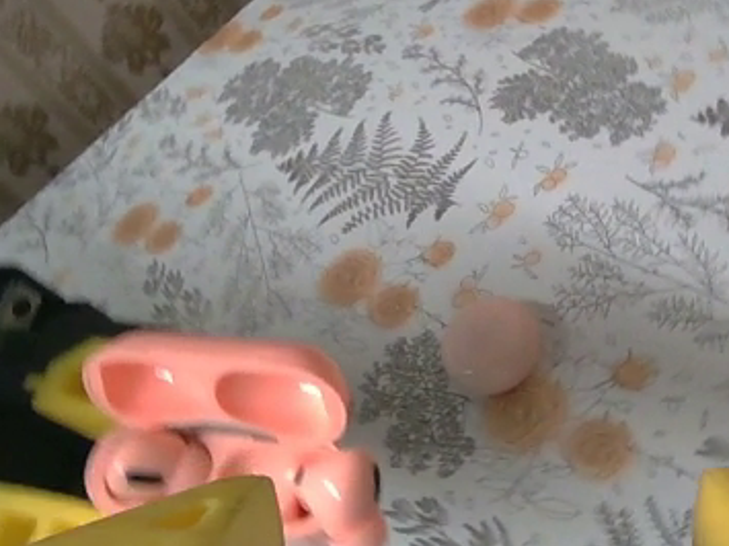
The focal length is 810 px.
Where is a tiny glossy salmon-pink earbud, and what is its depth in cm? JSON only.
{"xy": [155, 462], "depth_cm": 17.3}
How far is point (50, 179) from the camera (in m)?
0.751
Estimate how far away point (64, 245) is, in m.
0.607
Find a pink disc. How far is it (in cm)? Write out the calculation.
Location: (493, 343)
Edges: (442, 346), (543, 346)
Apparent size = 543 − 442 = 101 px
True size ≈ 4.9 cm
Depth = focal length × true size ÷ apparent size = 810 × 4.9 ÷ 101 = 39.3 cm
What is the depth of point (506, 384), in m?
0.374
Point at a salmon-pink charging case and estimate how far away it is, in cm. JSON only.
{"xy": [206, 409], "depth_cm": 17.4}
